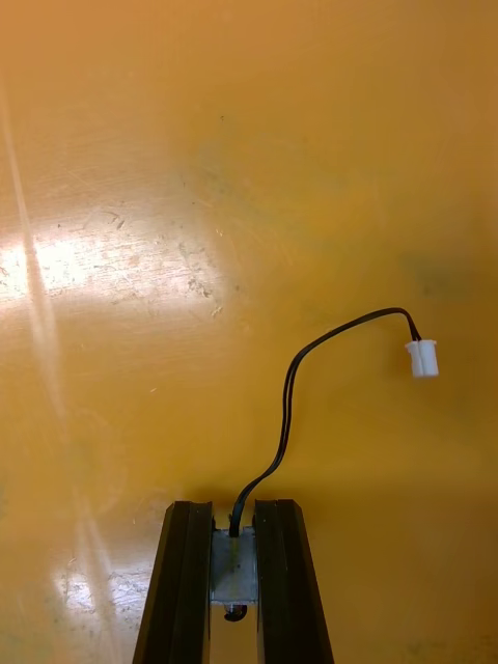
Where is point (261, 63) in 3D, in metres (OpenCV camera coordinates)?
(0.005, -0.060, 0.094)

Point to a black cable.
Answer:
(293, 370)

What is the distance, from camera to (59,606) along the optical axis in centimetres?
11.2

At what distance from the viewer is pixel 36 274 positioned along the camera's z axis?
101mm

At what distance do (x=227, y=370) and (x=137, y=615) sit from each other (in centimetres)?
7.4

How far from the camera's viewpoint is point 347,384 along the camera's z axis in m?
0.10

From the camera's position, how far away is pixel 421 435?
10.3 cm

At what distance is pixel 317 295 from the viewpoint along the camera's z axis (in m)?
0.10

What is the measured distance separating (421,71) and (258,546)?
4.42 inches

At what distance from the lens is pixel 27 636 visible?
113mm

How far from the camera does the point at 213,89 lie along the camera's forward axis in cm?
9.5

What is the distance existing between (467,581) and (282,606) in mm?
66

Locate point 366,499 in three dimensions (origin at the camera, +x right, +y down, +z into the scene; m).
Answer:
(0.033, 0.046, 0.105)

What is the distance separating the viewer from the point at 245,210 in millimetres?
98

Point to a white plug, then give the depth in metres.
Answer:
(421, 357), 0.098 metres

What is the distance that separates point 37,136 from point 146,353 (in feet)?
0.19
